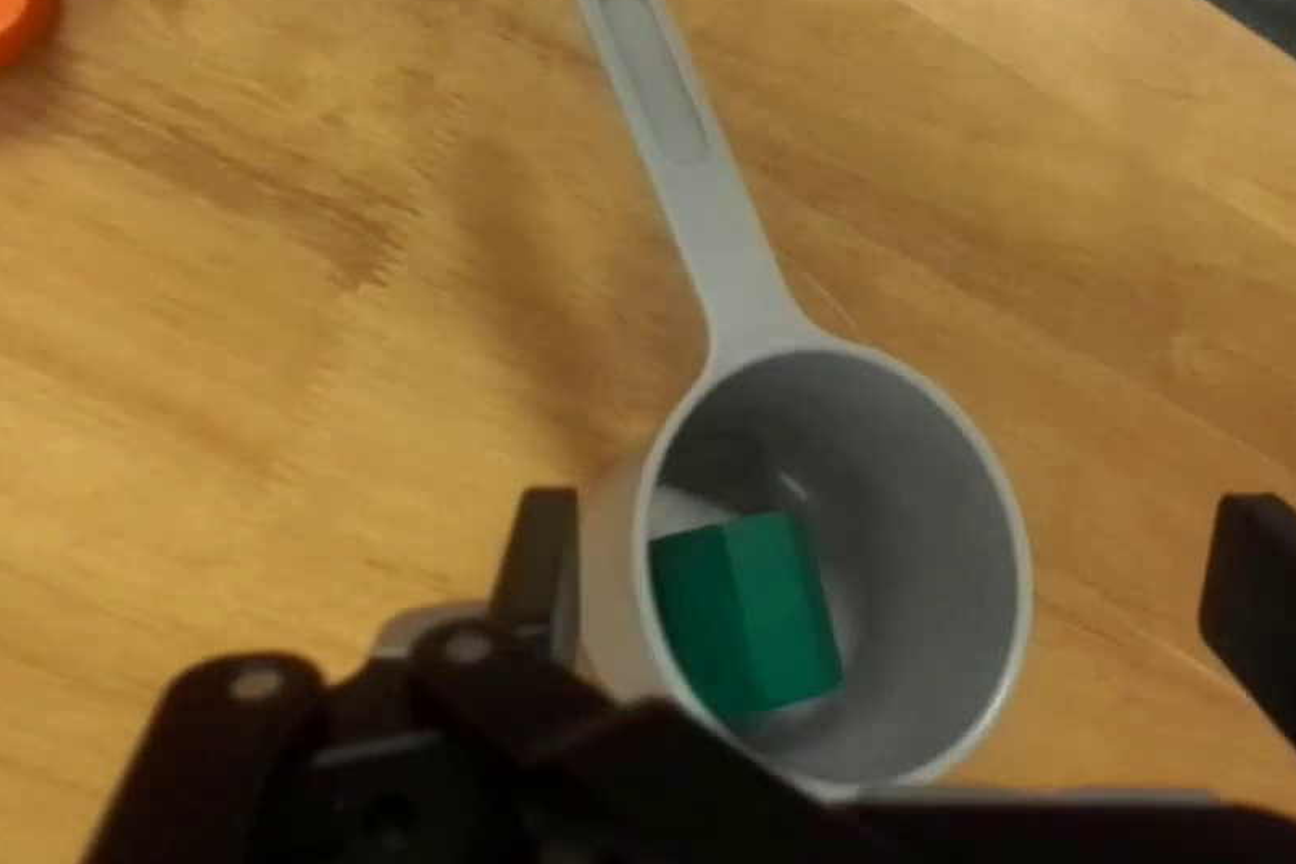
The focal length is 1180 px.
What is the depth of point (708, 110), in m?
0.235
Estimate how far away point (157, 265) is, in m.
0.243
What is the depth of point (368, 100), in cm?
27.0
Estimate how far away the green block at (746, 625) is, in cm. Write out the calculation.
Real size ~ 3.9 cm
Edge pixels: (721, 524), (767, 709)
Size in the image = sqrt((767 - 721)**2 + (709 - 524)**2) = 191 px
Depth = focal length * real size / size in the image = 1180 * 3.9 / 191 = 24.1 cm
